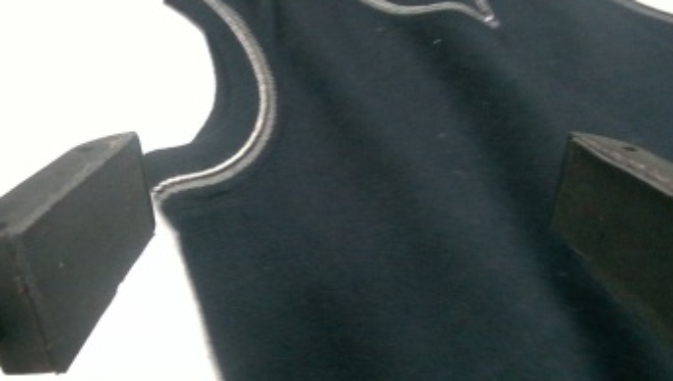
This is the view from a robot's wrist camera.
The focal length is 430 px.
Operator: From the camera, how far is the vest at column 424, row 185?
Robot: Close to 180 mm.
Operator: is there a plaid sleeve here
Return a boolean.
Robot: False
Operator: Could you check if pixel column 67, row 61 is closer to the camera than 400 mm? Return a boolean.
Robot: True
